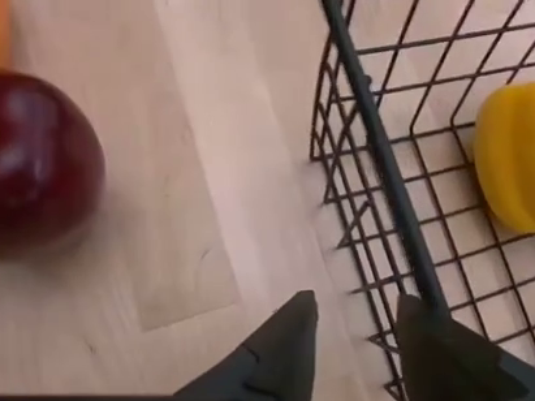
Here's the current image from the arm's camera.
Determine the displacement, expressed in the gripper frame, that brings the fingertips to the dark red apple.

left by 11.0 cm, up by 3.2 cm and forward by 3.4 cm

